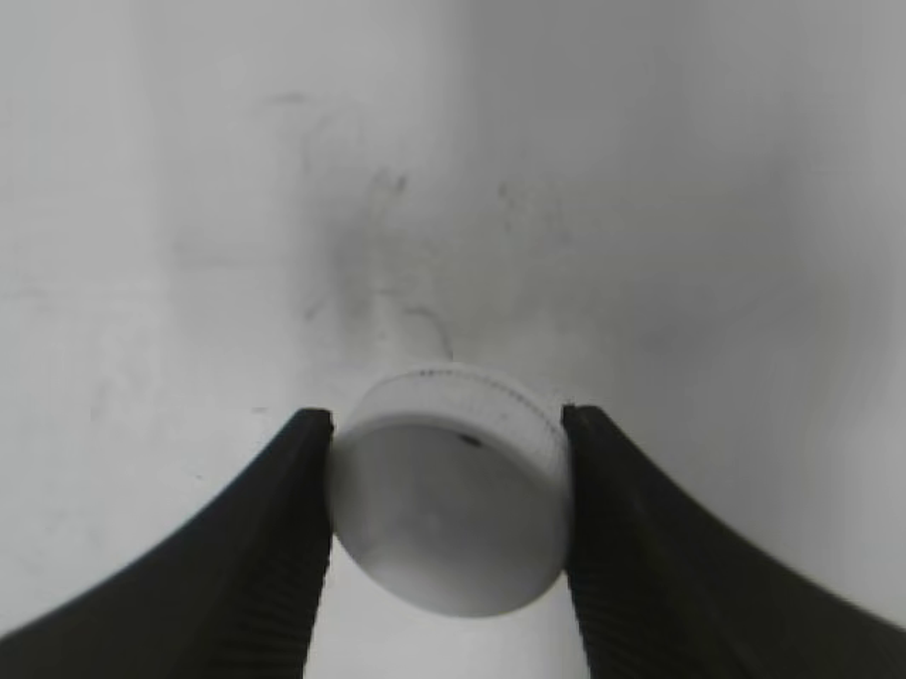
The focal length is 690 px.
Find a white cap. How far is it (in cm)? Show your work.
Pixel: (450, 484)
Edges: (449, 364), (449, 614)
Span in the image = 614 - 364 = 250 px
Physical span ≈ 3.7 cm
Depth = focal length * physical span / span in the image = 690 * 3.7 / 250 = 10.2 cm
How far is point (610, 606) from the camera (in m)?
0.091
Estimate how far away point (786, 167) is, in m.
0.125
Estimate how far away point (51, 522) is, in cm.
15.5
